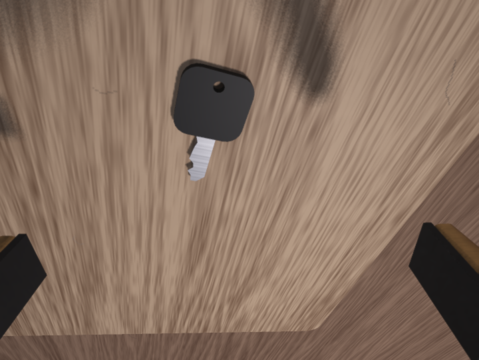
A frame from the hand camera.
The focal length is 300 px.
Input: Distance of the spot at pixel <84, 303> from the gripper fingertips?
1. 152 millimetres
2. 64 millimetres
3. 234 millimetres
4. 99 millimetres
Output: 1
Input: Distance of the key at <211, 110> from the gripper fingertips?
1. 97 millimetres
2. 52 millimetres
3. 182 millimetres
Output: 2
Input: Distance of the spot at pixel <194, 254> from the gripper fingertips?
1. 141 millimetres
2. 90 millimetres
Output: 2
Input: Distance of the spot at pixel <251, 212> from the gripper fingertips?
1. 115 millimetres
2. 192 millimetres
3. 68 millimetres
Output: 3
